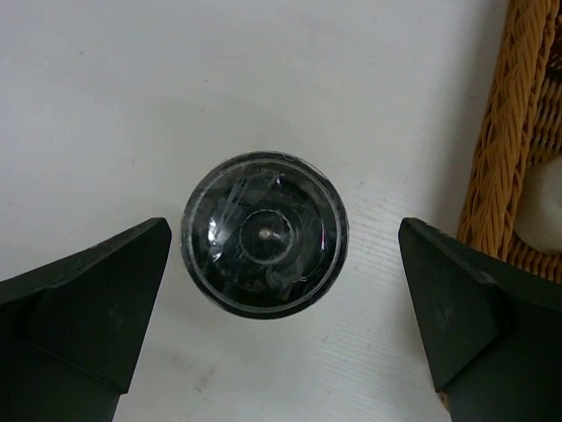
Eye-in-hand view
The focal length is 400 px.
The real width of the black lid at (265, 221) is roughly 6 cm.
